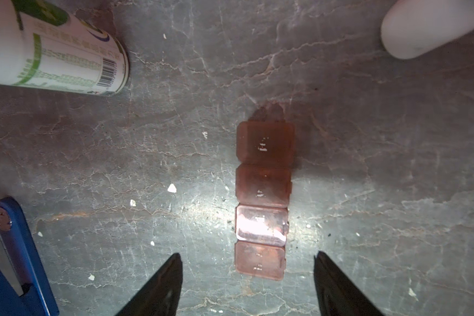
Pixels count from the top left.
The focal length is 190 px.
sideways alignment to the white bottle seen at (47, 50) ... 109 millimeters left
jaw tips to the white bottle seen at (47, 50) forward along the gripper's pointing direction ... 57 millimeters
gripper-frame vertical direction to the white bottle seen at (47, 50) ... up
